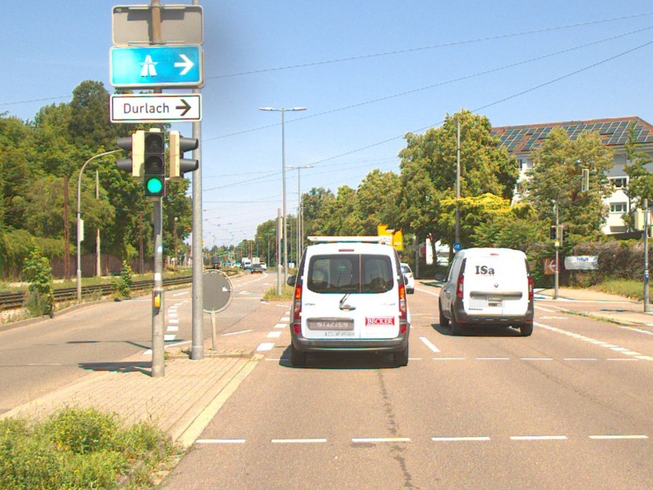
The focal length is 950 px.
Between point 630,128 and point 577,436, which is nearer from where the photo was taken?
point 577,436

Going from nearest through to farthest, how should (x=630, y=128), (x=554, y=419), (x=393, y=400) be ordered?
(x=554, y=419)
(x=393, y=400)
(x=630, y=128)

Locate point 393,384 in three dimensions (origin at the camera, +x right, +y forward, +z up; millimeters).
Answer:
(838, 11824, -1658)

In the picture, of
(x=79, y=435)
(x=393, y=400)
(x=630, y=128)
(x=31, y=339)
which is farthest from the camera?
(x=630, y=128)

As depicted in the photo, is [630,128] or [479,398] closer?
[479,398]

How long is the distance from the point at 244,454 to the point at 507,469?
207cm

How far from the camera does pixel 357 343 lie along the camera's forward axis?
13084 mm

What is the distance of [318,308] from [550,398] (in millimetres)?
3825

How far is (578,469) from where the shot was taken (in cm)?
680

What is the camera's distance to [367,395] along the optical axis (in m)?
10.9

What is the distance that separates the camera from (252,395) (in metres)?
10.9

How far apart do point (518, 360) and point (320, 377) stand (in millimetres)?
3692

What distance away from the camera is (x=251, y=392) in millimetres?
11142

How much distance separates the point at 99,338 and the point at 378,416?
38.7 feet

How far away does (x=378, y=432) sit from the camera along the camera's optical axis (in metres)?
8.47

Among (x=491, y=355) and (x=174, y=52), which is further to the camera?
(x=491, y=355)

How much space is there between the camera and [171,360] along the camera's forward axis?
14.8m

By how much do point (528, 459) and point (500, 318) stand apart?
38.7 feet

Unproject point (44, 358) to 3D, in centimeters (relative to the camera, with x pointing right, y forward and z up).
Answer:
(-465, 1590, -179)

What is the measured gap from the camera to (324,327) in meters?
13.2

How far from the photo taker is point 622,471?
682 centimetres

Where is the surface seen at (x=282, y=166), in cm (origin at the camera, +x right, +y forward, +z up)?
(-214, 4672, 366)

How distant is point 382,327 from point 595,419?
4.60m
